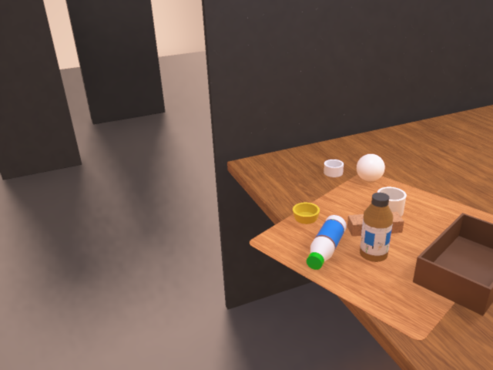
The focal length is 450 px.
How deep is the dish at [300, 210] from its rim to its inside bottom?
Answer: 1.9 centimetres
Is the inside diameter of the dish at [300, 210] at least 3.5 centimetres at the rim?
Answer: yep
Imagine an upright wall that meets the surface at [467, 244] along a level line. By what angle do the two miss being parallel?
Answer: 90°
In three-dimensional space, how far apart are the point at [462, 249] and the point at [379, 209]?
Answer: 20.1 centimetres
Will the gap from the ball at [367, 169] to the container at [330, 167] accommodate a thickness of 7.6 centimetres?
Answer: nope
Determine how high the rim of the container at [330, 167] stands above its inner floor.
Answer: 2.3 centimetres
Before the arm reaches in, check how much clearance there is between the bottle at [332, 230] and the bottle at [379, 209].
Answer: 3.8 centimetres
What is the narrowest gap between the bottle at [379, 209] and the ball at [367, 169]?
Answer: 24.0 centimetres
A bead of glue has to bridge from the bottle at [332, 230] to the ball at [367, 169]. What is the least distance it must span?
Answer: 22.1 centimetres
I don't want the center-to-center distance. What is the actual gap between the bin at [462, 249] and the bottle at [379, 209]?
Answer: 6.7 centimetres
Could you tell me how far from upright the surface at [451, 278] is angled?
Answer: 0°
